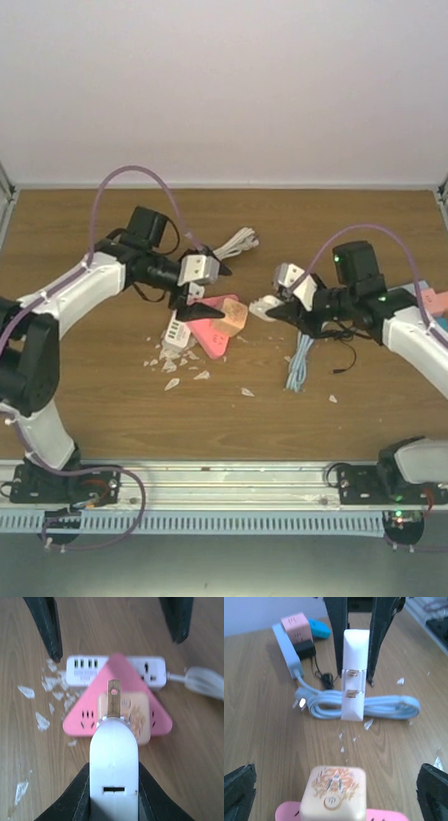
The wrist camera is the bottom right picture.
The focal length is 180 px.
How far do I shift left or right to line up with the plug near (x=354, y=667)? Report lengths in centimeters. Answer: 1.2 centimeters to the right, roughly.
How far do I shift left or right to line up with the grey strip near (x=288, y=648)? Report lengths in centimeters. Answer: 9.9 centimeters to the left, roughly.
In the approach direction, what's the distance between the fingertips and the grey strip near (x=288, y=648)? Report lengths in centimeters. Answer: 34.6 centimeters in the pointing direction.
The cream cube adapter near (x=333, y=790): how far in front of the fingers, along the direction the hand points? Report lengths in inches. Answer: Approx. 1.8 inches.
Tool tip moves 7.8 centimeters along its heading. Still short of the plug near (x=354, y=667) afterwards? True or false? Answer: False
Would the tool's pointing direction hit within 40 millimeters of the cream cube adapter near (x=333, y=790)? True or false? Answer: False
